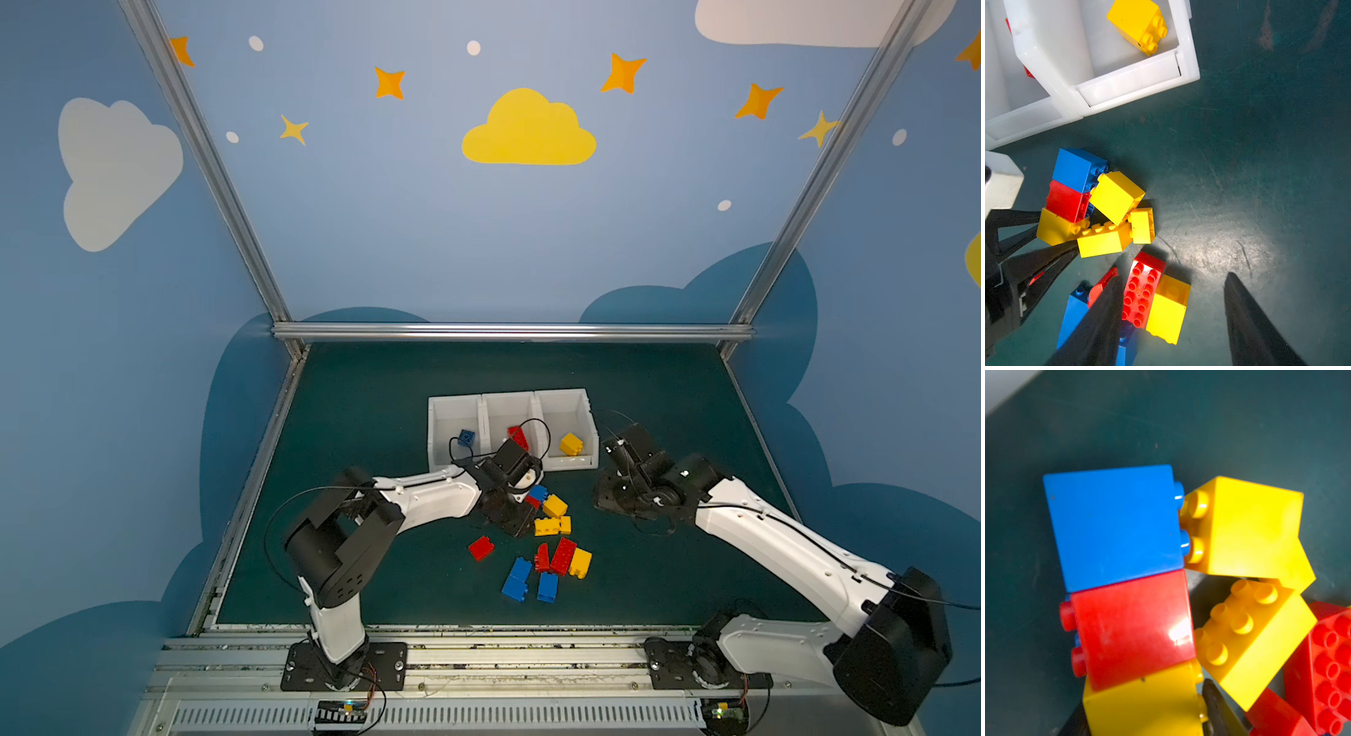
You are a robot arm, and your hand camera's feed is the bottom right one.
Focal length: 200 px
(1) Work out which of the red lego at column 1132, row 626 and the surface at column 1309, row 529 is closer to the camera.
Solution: red lego at column 1132, row 626
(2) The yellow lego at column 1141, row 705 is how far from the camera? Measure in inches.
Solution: 2.7
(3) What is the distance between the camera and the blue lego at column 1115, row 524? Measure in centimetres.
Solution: 6.3
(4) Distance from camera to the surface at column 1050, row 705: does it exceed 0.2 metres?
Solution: nope
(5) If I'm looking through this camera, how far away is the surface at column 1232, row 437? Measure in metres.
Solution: 0.110
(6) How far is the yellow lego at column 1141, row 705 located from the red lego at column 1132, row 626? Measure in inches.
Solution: 1.1
